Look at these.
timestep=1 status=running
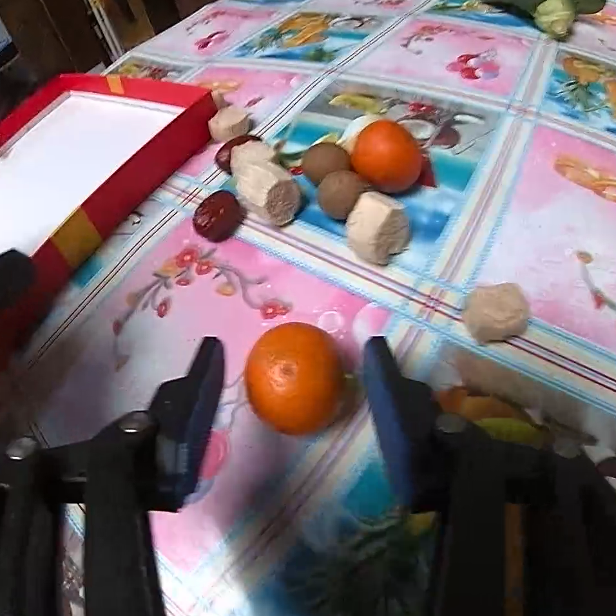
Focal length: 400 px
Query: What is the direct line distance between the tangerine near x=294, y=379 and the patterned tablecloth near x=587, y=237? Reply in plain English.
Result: The distance from the tangerine near x=294, y=379 to the patterned tablecloth near x=587, y=237 is 14.2cm.
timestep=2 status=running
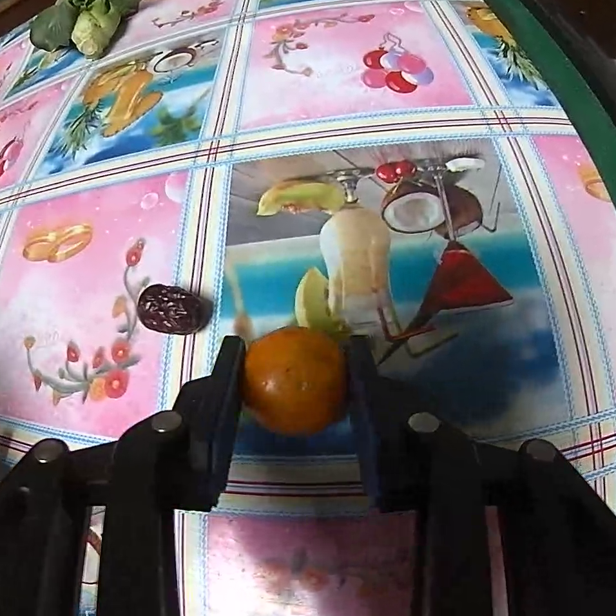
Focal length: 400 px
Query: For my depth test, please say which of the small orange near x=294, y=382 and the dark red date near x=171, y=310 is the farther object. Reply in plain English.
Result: Of the small orange near x=294, y=382 and the dark red date near x=171, y=310, the more distant from the viewpoint is the dark red date.
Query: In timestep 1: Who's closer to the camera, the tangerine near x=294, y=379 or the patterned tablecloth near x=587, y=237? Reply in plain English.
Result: From the camera's viewpoint, the closer of the tangerine near x=294, y=379 and the patterned tablecloth near x=587, y=237 is the tangerine.
